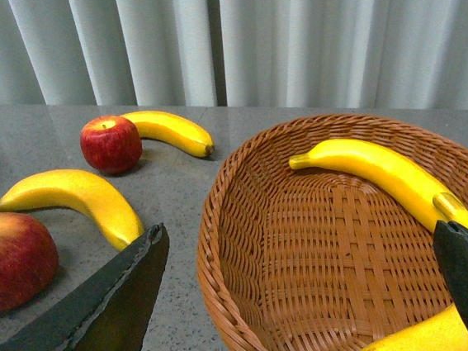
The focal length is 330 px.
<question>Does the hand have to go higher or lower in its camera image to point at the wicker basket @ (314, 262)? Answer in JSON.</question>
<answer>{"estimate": "down"}</answer>
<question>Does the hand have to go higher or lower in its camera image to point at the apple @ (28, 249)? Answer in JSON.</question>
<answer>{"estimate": "down"}</answer>
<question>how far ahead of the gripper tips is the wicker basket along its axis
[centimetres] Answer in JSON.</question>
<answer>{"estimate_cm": 11.8}</answer>
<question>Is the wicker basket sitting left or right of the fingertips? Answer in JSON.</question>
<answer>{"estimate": "right"}</answer>
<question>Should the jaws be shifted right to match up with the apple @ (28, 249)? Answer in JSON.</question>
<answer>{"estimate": false}</answer>
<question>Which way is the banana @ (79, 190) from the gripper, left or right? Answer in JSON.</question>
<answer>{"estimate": "left"}</answer>
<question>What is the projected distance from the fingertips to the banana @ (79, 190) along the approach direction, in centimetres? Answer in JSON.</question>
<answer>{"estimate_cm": 18.9}</answer>
